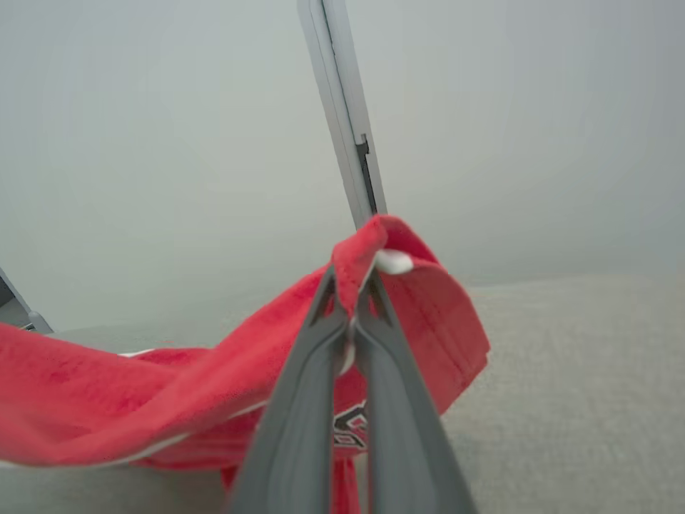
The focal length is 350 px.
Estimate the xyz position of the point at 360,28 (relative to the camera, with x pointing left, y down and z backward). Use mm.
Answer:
(-26, -328, -491)

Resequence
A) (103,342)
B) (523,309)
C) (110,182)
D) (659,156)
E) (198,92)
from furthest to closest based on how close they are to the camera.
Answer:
(110,182)
(198,92)
(659,156)
(103,342)
(523,309)

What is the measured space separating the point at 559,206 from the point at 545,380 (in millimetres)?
418

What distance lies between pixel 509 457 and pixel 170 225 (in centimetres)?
72.5

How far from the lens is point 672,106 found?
17.58 inches

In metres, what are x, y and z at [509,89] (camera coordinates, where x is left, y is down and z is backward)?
(-0.239, -0.241, -0.485)

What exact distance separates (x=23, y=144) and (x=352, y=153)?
0.685 metres

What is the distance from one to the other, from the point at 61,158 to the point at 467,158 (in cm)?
78.7

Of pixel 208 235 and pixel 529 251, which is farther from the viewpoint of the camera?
pixel 208 235

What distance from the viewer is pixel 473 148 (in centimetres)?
53.6

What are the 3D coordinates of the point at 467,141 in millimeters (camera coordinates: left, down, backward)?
(-195, -180, -533)

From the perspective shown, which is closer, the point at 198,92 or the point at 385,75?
the point at 385,75

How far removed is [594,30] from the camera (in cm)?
42.9

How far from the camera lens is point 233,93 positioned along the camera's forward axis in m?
0.575

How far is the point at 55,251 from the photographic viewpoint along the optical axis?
0.843m

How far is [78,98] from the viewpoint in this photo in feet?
2.088

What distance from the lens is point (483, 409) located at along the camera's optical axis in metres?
0.224

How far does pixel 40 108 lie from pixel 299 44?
53.5 centimetres

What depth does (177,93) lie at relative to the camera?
59.5 cm

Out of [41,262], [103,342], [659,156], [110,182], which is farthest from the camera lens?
[41,262]

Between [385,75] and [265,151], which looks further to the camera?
[265,151]

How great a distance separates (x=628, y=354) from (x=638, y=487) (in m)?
0.100

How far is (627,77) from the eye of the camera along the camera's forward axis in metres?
0.444
